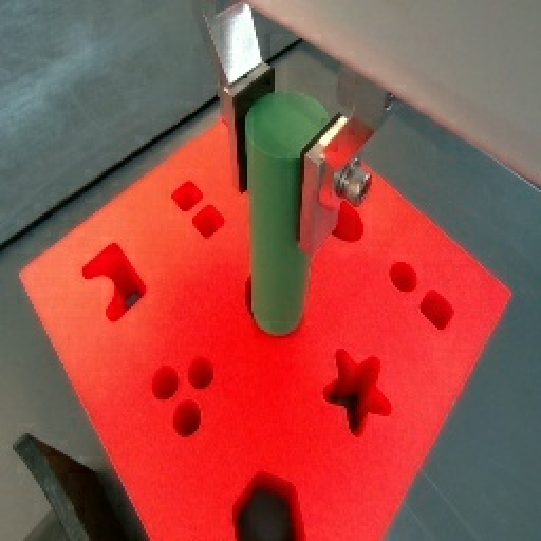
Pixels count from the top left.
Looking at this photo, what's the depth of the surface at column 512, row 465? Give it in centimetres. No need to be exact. In camera coordinates, the surface at column 512, row 465 has a depth of 21 centimetres.
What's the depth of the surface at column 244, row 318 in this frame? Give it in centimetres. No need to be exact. From the lens, the surface at column 244, row 318 is about 20 centimetres away.
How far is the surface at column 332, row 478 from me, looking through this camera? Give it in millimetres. Seen from the camera, the surface at column 332, row 478 lies at a depth of 163 millimetres.
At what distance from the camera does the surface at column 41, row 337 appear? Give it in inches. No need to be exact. From the lens, the surface at column 41, row 337 is about 10 inches away.
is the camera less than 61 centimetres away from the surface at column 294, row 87 yes
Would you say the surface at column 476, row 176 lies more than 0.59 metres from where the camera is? no
